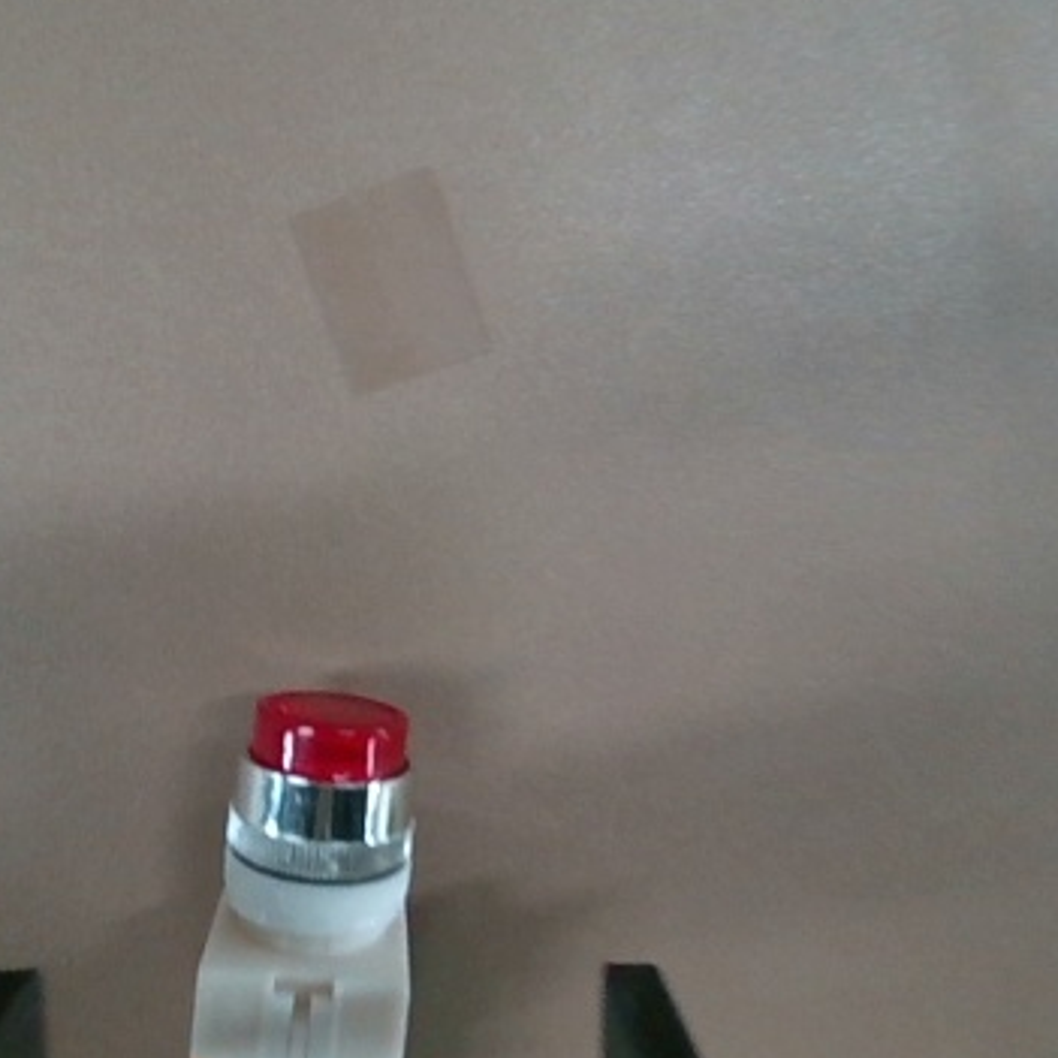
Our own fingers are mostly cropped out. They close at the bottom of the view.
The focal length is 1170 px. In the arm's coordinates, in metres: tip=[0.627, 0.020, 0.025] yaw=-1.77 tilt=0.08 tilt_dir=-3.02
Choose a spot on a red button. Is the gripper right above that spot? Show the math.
Red button: pixel (318, 917)
Going straight down, the gripper lands at: (328, 1012)
Error right in the image ≈ -0.002 m
Error up in the image ≈ 0.013 m
Image right, in the arm's axes = (cos(yaw), sin(yaw)) = (cos(-1.77), sin(-1.77)) = (-0.198, -0.980)
Image up, in the arm's axes = (-sin(yaw), cos(yaw)) = (0.980, -0.198)
Move = error right × image right + error up × image up = -0.002 × (-0.198, -0.980) + 0.013 × (0.980, -0.198) = (0.013, -0.001) m
Goal = tip + move = (0.627, 0.020) + (0.013, -0.001) = (0.640, 0.019) m
Length of the move = √(0.013² + (-0.001)²) = 0.013 m
Lined up (within 0.02 m)? 0.013 < 0.02, so yes
